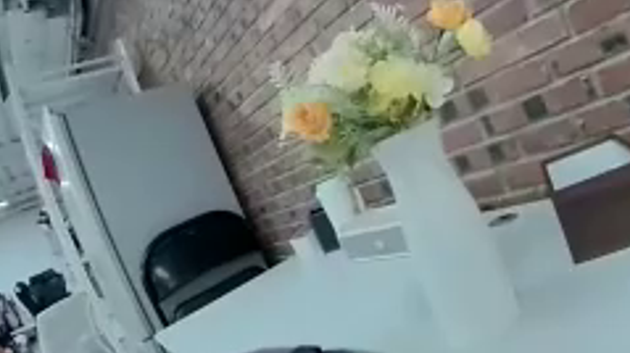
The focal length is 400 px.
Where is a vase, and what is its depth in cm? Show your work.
Pixel: (454, 262)
Endpoints: (409, 251), (482, 219)
Span in the image = √((482 - 409)² + (251 - 219)²) = 80 px
Actual span ≈ 8.4 cm
Depth = focal length × actual span / span in the image = 400 × 8.4 / 80 = 42.0 cm
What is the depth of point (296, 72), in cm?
118.7
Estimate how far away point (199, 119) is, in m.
1.612
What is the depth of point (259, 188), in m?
1.565
